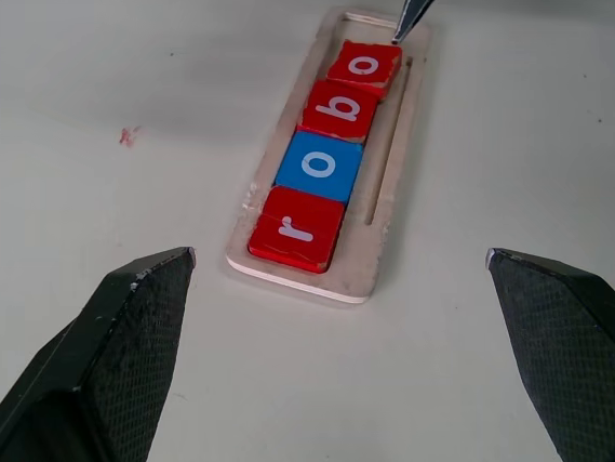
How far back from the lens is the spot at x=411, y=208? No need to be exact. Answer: Relative to the camera, the spot at x=411, y=208 sits at a depth of 18 centimeters.
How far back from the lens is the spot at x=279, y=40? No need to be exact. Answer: Relative to the camera, the spot at x=279, y=40 sits at a depth of 23 centimeters.
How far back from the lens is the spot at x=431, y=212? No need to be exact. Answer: Relative to the camera, the spot at x=431, y=212 sits at a depth of 18 centimeters.
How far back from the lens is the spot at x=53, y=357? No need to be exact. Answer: Relative to the camera, the spot at x=53, y=357 sits at a depth of 6 centimeters.
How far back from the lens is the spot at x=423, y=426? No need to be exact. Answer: Relative to the camera, the spot at x=423, y=426 sits at a depth of 14 centimeters.
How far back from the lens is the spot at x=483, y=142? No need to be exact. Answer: Relative to the camera, the spot at x=483, y=142 sits at a depth of 20 centimeters.
